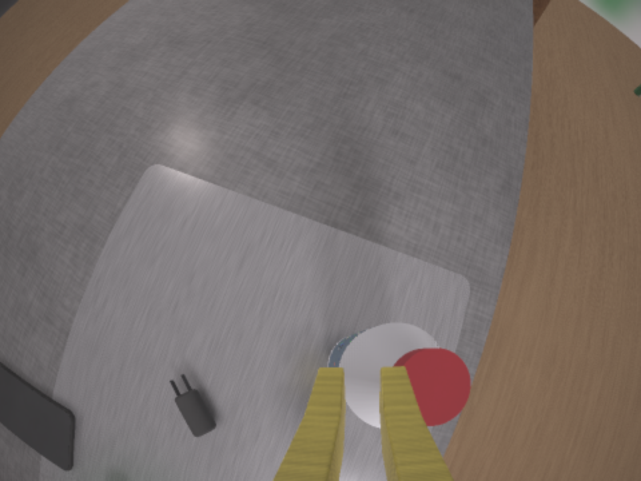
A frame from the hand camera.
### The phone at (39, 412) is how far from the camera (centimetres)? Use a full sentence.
The camera is separated from the phone at (39, 412) by 23.2 cm.

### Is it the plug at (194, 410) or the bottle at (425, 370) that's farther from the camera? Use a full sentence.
Given the plug at (194, 410) and the bottle at (425, 370), the farther one from the lens is the plug.

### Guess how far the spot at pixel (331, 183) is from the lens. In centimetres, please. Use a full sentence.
From where the picture was taken, the spot at pixel (331, 183) is about 33.6 cm away.

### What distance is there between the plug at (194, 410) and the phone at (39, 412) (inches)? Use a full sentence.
In the real scene, the plug at (194, 410) and the phone at (39, 412) are separated by 8.3 in, point to point.

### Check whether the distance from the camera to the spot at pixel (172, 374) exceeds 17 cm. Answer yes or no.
yes

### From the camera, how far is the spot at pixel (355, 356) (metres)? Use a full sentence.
Along the camera's viewing axis, the spot at pixel (355, 356) is 0.154 m out.

